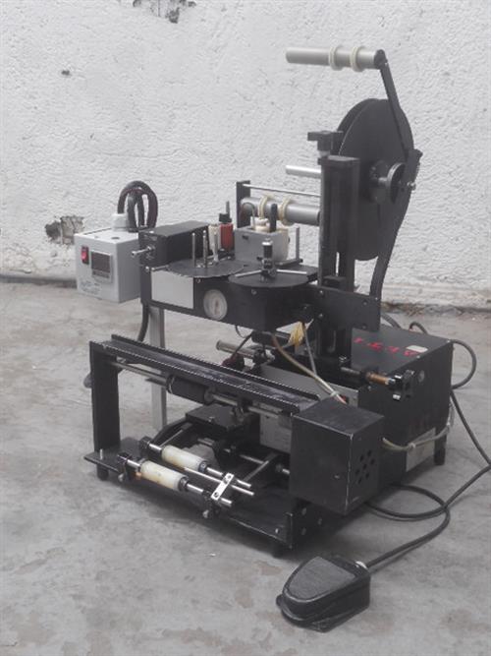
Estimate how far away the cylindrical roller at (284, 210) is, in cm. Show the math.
Edge pixels: (240, 205), (319, 218)
Actual size ≈ 14.2 cm
Apparent size = √((319 − 240)² + (218 − 205)²) = 80 px
Focal length ≈ 960 px
Depth = focal length × actual size ÷ apparent size = 960 × 14.2 ÷ 80 = 170.4 cm
